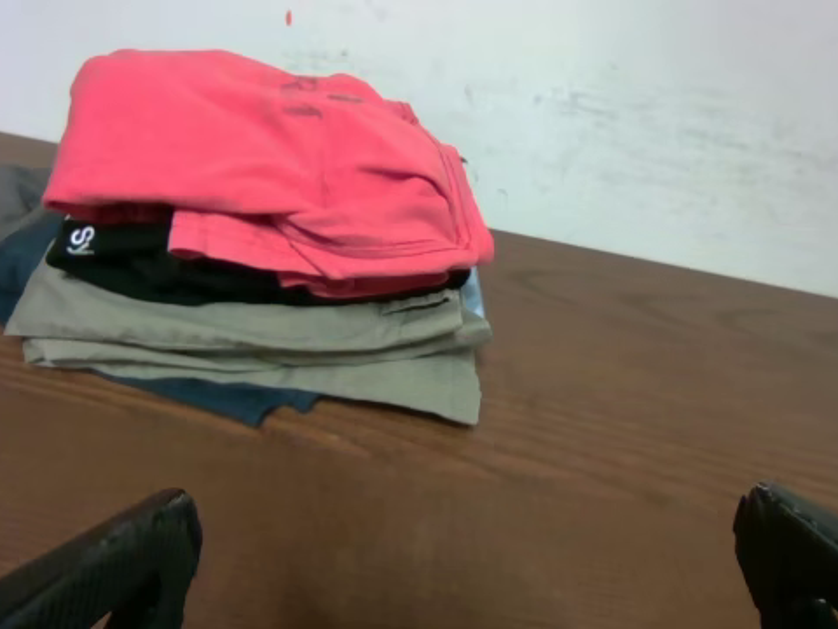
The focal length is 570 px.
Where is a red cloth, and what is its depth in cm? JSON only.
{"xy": [304, 177], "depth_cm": 30.2}
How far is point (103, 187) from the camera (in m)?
0.271
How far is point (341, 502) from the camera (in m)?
0.288
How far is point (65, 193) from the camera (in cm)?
27.0
